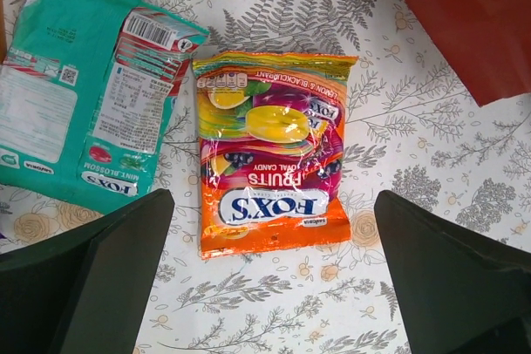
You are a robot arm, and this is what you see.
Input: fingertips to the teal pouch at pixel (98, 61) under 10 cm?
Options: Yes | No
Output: No
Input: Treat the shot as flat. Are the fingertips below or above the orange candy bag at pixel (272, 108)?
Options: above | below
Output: below
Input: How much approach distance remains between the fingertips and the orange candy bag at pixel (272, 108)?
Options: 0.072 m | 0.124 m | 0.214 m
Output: 0.124 m
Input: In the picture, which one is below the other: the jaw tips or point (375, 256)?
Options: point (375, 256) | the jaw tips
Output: point (375, 256)
